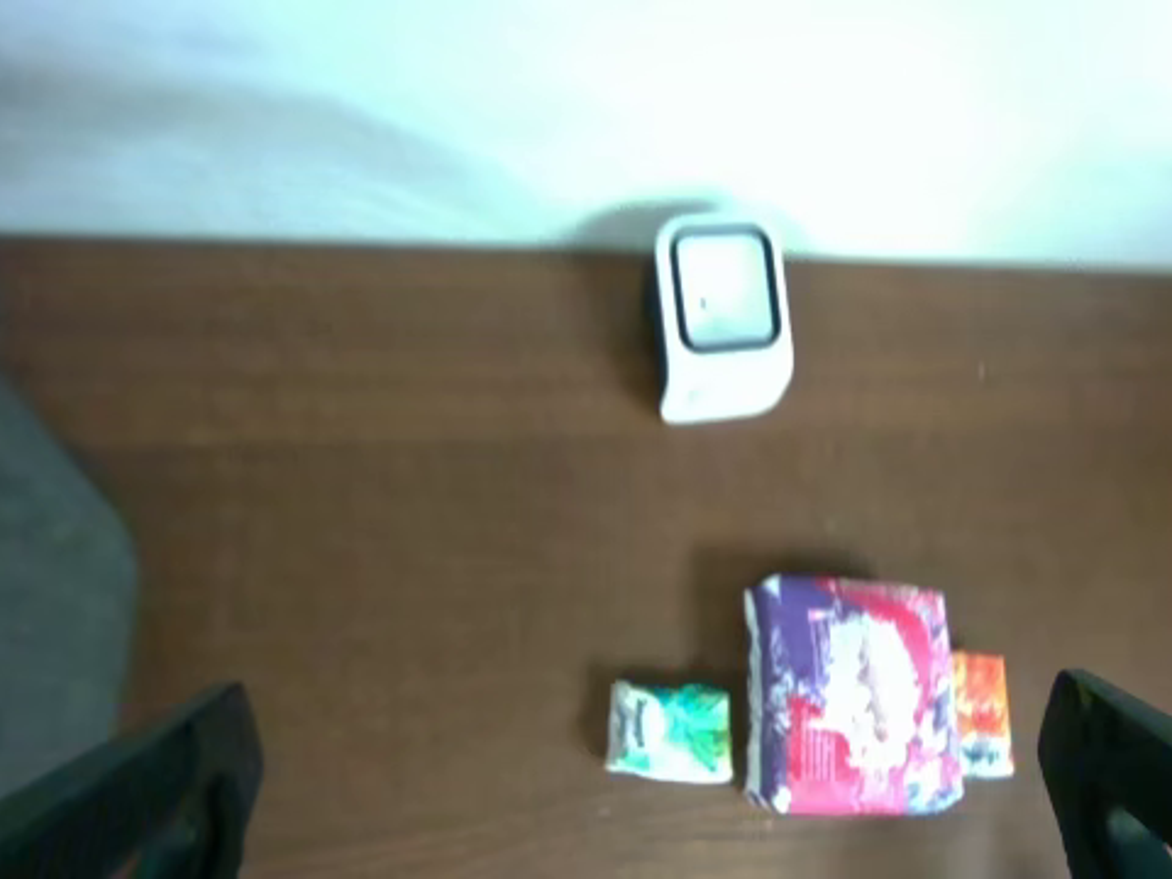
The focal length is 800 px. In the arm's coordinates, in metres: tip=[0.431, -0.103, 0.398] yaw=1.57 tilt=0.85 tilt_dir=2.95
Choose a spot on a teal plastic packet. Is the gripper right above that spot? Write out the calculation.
Teal plastic packet: pixel (667, 745)
Going straight down, the gripper lands at: (505, 742)
Gap right in the image ≈ 0.092 m
Gap up in the image ≈ -0.001 m
Image right, in the arm's axes = (cos(yaw), sin(yaw)) = (cos(1.57), sin(1.57)) = (0.001, 1.000)
Image up, in the arm's axes = (-sin(yaw), cos(yaw)) = (-1.000, 0.001)
Move = gap right * image right + gap up * image up = 0.092 * (0.001, 1.000) + (-0.001) * (-1.000, 0.001) = (0.001, 0.092) m
New position = tip + move = (0.431, -0.103) + (0.001, 0.092) = (0.432, -0.011) m
Length of the move = sqrt(0.001^2 + 0.092^2) = 0.092 m
Lined up (within 0.02 m)? 0.092 >= 0.02, so no
